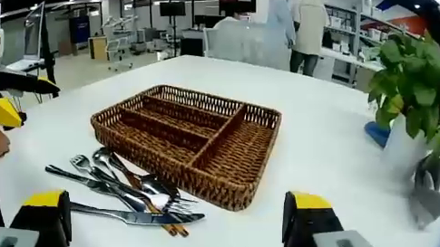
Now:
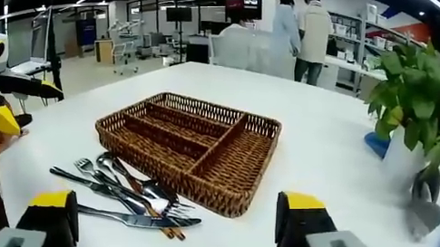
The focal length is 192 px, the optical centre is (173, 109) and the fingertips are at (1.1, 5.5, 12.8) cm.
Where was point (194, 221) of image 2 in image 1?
[197, 216]
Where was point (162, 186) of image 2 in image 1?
[162, 181]
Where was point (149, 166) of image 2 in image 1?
[147, 160]
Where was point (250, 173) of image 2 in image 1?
[252, 164]
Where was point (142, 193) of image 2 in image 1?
[141, 188]
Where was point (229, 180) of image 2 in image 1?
[231, 172]
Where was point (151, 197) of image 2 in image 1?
[151, 193]
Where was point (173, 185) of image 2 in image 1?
[173, 179]
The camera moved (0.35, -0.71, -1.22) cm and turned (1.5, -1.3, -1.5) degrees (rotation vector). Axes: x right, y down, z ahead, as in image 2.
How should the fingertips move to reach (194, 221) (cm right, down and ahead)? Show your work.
Match in image 1: (197, 216)
Lens distortion: too large to triangulate
Depth ≈ 23.9 cm
Right of the camera ≈ 3.0 cm
Down from the camera ≈ 15.9 cm
From the fingertips = (right, down, depth) - fingertips = (3.0, 15.9, 23.9) - (1.1, 5.5, 12.8) = (1.9, 10.4, 11.1) cm
Would the fingertips close on that exact spot? no
